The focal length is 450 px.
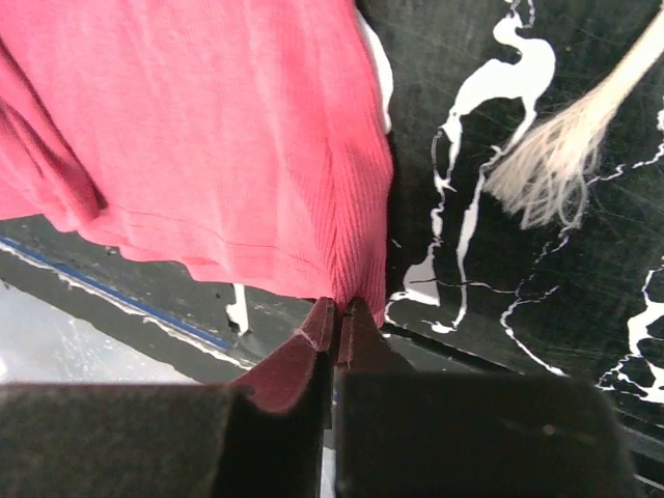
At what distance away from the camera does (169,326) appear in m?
0.278

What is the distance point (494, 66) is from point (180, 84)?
104 millimetres

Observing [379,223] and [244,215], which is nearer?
[379,223]

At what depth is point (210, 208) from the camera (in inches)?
7.22

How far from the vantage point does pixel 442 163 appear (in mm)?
125

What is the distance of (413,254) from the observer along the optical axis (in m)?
0.150

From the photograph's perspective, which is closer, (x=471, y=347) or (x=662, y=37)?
(x=662, y=37)

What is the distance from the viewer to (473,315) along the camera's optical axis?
0.152 metres

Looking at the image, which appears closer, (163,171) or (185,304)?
(163,171)

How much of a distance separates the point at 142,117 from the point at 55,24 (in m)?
0.043

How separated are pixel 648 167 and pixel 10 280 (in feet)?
1.447

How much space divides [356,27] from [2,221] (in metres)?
0.311

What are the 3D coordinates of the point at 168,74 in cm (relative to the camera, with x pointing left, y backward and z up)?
(5.5, -15.6, 5.9)

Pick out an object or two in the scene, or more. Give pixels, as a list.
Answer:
- cream cord (588,125)

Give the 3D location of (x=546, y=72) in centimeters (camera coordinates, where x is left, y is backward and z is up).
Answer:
(-4.9, -9.9, 4.0)

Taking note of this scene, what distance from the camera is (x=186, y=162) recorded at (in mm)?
177

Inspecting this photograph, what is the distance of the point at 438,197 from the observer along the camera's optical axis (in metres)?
0.132

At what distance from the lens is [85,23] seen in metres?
0.163
